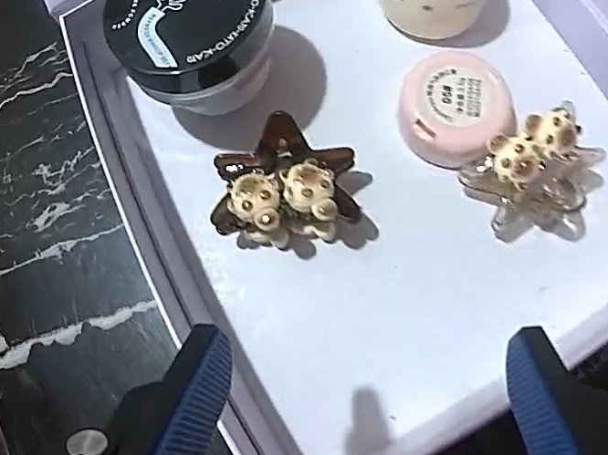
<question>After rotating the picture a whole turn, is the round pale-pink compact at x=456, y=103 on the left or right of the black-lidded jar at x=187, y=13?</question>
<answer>Right.</answer>
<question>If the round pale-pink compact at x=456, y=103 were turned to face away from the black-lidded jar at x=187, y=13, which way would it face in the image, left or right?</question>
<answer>Right.</answer>
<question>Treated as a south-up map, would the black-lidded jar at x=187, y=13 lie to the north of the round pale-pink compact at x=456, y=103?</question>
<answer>No.</answer>
